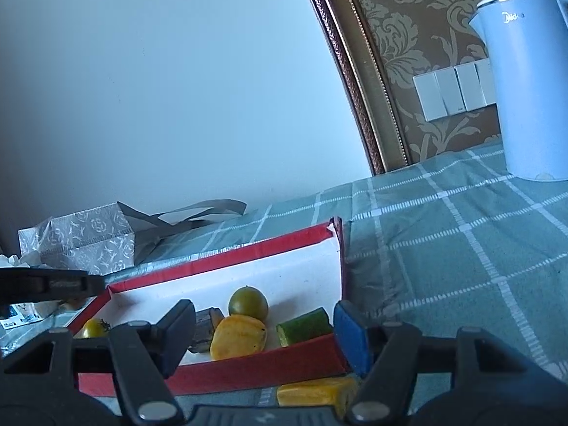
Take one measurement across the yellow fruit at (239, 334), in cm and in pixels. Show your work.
Real span ~ 4.2 cm
Opposite edges: (212, 339), (266, 331)
Span in pixels = sqrt((266 - 212)**2 + (339 - 331)**2) = 55 px
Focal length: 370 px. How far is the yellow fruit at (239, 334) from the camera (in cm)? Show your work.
Distance from the camera = focal length * real span / span in pixels = 370 * 4.2 / 55 = 28.3 cm
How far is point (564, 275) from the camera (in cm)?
19.7
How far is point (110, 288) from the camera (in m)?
0.46
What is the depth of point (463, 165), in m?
0.48
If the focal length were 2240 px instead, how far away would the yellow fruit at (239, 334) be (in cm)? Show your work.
Distance from the camera = focal length * real span / span in pixels = 2240 * 4.2 / 55 = 171.1 cm
